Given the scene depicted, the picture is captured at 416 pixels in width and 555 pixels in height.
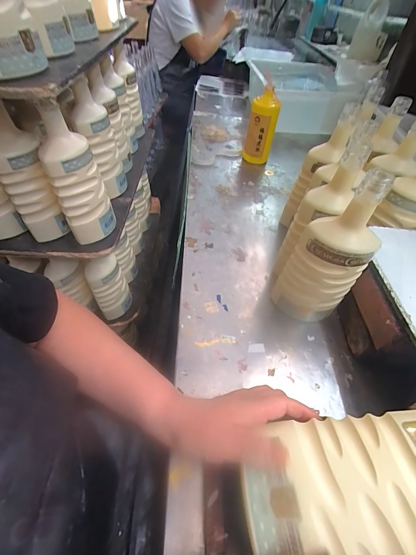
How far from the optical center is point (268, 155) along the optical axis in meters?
0.774

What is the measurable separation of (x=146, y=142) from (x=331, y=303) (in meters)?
0.678

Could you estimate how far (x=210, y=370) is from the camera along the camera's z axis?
1.260 feet

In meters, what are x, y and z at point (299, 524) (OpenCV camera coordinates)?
(0.068, 0.183, 0.191)

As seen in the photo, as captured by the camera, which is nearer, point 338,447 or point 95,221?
point 338,447

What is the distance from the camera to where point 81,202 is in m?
0.442

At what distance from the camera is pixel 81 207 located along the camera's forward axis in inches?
17.68

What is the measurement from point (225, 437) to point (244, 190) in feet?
1.996

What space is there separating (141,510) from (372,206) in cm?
44.6

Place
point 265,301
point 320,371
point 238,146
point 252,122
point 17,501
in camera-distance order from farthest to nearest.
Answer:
1. point 238,146
2. point 252,122
3. point 265,301
4. point 320,371
5. point 17,501

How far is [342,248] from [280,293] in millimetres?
135

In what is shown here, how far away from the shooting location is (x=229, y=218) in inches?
24.33

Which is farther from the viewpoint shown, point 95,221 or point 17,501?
point 95,221

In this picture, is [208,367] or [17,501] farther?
[208,367]

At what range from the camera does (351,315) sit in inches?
16.71

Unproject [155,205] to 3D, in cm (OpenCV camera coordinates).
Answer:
(-20.9, -28.4, 102.2)

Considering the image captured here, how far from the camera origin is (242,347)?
0.415 m

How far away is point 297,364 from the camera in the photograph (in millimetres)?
403

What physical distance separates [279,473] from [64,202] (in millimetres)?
473

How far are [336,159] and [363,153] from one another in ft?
0.403

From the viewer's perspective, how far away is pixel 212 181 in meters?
0.710

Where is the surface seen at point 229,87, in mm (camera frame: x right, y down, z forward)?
(89, -776, 1052)

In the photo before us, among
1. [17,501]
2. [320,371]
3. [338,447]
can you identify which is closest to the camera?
[17,501]
